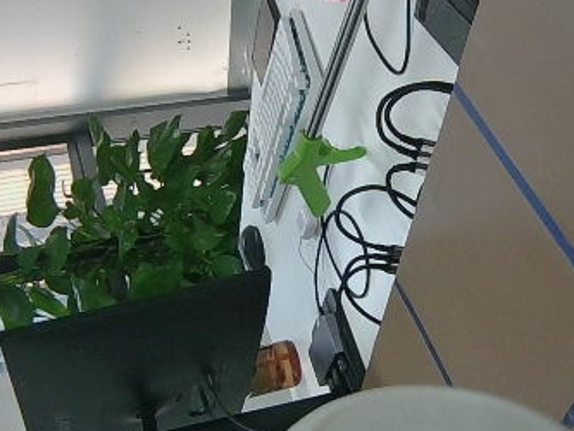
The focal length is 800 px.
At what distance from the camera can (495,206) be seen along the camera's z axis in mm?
583

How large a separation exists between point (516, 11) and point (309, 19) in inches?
24.01

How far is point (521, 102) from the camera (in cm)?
52.8

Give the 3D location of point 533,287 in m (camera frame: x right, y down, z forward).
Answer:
(0.174, 0.051, 0.553)

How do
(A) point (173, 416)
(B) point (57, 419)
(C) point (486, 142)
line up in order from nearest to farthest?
(C) point (486, 142) → (B) point (57, 419) → (A) point (173, 416)

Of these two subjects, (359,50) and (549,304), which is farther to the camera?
(359,50)

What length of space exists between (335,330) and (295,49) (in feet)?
1.318

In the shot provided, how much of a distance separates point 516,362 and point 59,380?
0.623 metres

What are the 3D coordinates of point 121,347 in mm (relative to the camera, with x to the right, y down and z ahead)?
(-199, 160, 998)

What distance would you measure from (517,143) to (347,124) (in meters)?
0.501

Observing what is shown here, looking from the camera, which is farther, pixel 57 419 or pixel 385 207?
pixel 57 419

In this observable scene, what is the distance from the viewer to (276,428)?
113.8 cm

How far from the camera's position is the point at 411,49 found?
0.820 m

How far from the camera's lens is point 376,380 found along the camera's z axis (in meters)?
0.885

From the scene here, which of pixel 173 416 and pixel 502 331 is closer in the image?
pixel 502 331

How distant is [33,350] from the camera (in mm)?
948

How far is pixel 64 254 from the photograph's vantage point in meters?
2.972

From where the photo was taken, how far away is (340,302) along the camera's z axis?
1160 millimetres

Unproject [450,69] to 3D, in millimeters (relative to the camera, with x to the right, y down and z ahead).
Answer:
(156, -139, 755)

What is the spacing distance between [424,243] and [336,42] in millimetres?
246

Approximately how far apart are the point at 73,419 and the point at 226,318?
262 mm

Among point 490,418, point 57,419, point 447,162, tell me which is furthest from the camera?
point 57,419

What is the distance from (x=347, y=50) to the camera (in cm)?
82.5
